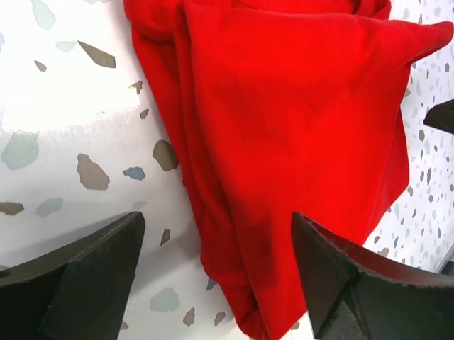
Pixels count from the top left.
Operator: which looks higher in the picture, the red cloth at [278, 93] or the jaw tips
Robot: the red cloth at [278, 93]
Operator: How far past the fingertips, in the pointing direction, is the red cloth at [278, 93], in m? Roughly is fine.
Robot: 0.05
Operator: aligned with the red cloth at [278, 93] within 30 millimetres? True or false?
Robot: false
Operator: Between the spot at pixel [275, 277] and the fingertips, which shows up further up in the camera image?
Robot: the fingertips
